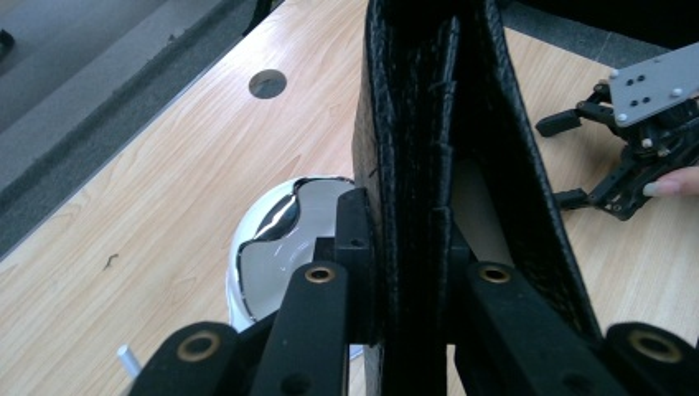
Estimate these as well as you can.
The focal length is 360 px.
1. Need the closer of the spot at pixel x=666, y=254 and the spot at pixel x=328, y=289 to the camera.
the spot at pixel x=328, y=289
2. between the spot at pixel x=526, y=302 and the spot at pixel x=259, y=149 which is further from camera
the spot at pixel x=259, y=149
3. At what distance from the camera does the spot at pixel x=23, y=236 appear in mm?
around 1045 mm
